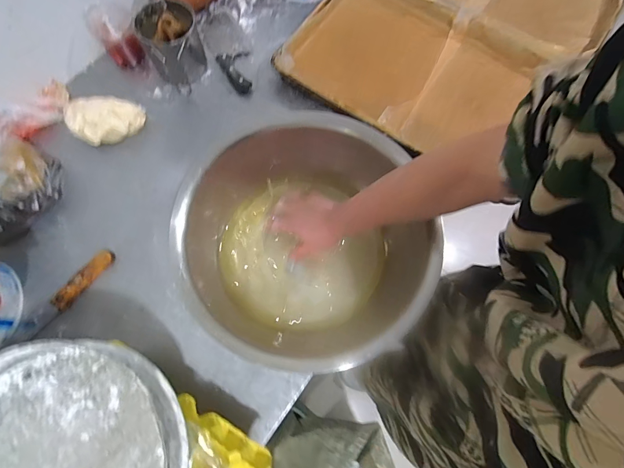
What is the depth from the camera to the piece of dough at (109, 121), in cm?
69.6
